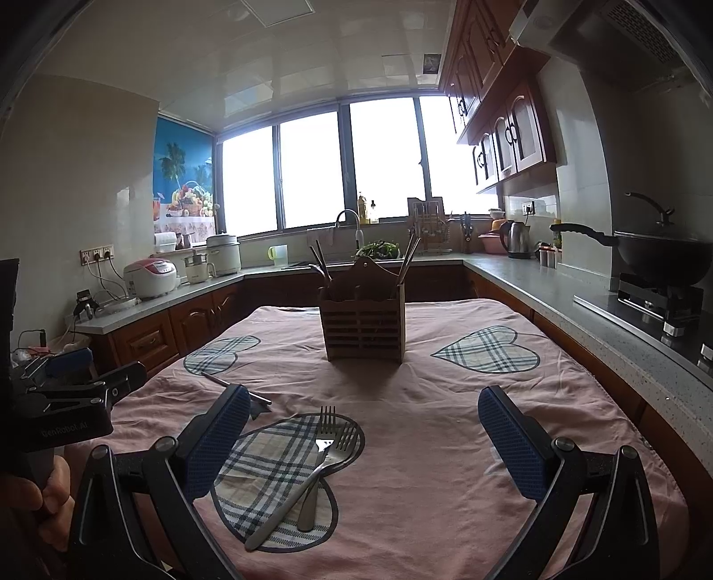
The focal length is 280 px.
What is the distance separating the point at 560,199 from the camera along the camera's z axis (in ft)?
2.705

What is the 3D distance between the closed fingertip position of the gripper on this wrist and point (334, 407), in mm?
249

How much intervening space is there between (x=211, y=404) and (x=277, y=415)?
119 mm

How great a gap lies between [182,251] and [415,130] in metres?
2.146

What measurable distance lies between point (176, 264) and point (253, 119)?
5.454 feet

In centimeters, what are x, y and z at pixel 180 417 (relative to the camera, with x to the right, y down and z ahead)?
(-27.4, 16.8, 32.3)

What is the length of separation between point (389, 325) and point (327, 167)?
7.143 ft

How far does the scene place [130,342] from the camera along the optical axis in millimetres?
830

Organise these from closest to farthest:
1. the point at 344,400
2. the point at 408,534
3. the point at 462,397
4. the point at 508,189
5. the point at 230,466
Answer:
the point at 408,534 → the point at 230,466 → the point at 462,397 → the point at 344,400 → the point at 508,189

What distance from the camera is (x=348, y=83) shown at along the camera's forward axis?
1.717 m

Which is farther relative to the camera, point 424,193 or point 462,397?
point 424,193

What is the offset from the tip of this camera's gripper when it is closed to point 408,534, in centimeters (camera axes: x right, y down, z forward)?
(3.6, 14.7, 3.3)

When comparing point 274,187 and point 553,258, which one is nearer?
point 553,258

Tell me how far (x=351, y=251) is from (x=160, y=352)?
1526mm

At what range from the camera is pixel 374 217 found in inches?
83.56

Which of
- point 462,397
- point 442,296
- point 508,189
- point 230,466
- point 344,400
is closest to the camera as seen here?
point 230,466

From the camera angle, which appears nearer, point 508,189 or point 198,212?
point 508,189

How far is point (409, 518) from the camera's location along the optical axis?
0.586 ft

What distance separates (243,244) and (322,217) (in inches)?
30.12

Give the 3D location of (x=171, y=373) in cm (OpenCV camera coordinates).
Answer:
(-38.6, 13.5, 44.5)

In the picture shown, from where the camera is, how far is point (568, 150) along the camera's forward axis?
674 millimetres

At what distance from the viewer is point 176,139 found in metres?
1.625

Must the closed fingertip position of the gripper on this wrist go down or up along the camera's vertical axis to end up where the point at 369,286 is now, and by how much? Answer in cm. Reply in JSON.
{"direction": "up", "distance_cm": 7.2}

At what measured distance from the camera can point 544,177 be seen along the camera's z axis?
1070 mm

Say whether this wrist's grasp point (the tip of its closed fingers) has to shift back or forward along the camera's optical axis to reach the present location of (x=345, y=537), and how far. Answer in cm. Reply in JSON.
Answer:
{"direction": "forward", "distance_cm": 3.6}

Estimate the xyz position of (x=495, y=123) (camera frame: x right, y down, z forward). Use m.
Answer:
(0.772, -1.057, 1.192)

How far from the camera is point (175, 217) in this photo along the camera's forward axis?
1.800 metres
